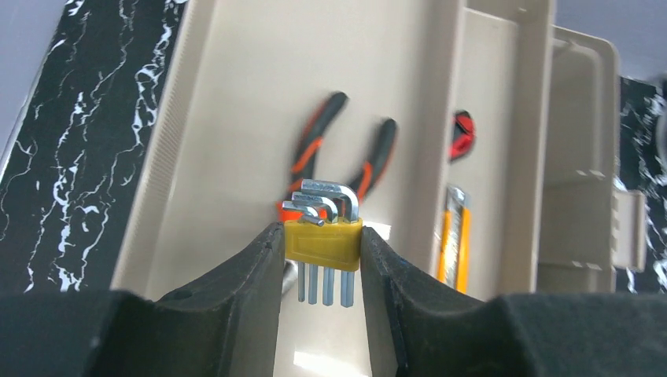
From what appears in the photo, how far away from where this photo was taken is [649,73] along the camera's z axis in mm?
532

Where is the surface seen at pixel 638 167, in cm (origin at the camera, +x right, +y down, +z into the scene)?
(46.9, -3.7, 50.7)

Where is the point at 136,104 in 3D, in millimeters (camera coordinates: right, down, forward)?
(-228, -104, 403)

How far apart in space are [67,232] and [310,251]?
0.366 metres

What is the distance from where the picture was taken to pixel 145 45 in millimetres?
414

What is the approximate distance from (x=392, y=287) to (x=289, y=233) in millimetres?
68

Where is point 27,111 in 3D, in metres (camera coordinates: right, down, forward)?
(-0.342, -0.091, 0.383)

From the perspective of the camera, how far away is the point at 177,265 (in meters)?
0.208

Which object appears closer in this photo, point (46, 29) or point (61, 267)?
point (61, 267)

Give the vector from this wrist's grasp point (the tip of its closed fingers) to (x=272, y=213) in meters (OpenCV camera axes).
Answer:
(-0.033, -0.004, 0.071)

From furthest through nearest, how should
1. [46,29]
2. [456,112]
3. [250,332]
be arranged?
[46,29] → [456,112] → [250,332]

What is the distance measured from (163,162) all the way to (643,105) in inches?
26.94

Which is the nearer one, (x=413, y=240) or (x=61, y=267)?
(x=413, y=240)

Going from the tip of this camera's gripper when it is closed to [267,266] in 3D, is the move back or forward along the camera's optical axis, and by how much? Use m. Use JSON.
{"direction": "back", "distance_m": 0.050}

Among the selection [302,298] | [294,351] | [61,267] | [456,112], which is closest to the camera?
[302,298]

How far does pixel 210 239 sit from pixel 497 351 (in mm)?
200

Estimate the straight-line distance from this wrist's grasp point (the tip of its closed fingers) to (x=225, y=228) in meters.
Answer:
0.091

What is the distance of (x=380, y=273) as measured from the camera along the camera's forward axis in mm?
91

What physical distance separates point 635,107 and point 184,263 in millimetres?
671

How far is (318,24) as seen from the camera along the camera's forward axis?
0.241 meters

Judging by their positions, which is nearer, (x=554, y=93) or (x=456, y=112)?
(x=456, y=112)

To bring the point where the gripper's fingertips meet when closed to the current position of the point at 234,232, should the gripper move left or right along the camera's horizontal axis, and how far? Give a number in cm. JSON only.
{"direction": "left", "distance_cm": 5.6}

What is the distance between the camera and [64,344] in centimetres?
3.0

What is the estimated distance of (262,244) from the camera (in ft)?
0.373

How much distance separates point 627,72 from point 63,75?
2.613 ft

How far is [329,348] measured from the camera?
0.705ft

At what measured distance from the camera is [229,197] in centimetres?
21.8
